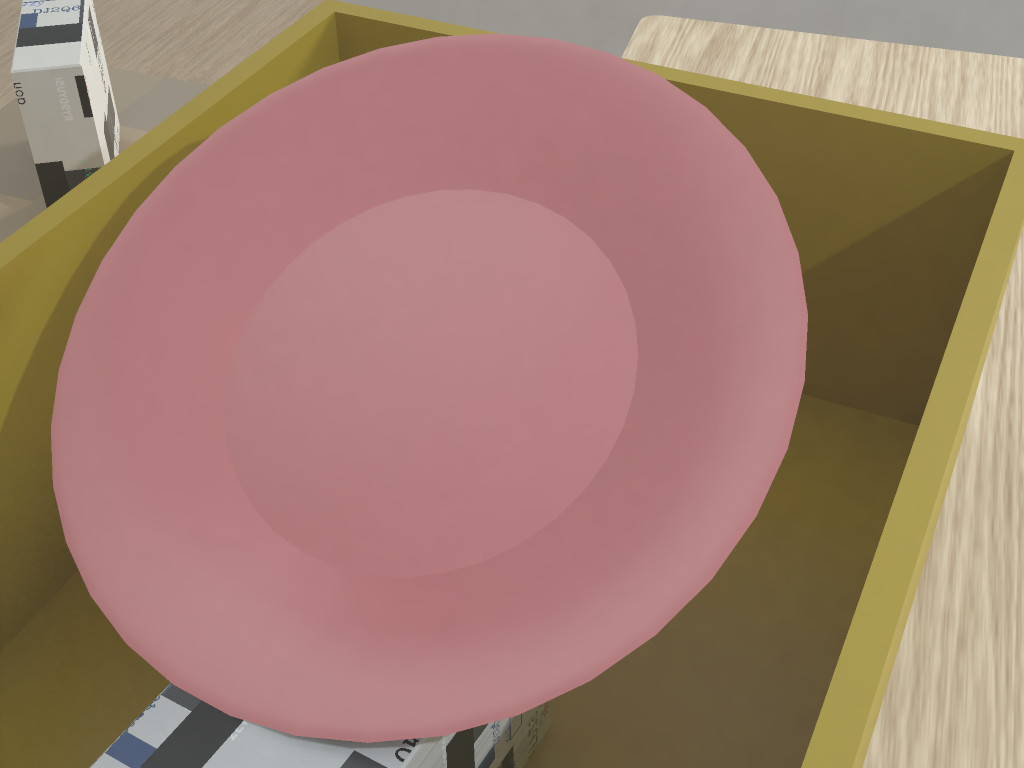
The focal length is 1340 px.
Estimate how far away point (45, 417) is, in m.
0.404
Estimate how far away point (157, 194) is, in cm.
39.0
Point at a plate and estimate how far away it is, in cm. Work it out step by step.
Pixel: (429, 387)
Edges: (99, 607), (758, 168)
Size in pixels = sqrt((758 - 99)^2 + (607 - 168)^2) = 792 px
True size ≈ 19.9 cm
Distance = focal length * true size / size in pixels = 1340 * 19.9 / 792 = 33.7 cm
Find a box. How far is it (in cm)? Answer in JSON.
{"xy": [64, 93], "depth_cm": 56.4}
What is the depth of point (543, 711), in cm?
38.1
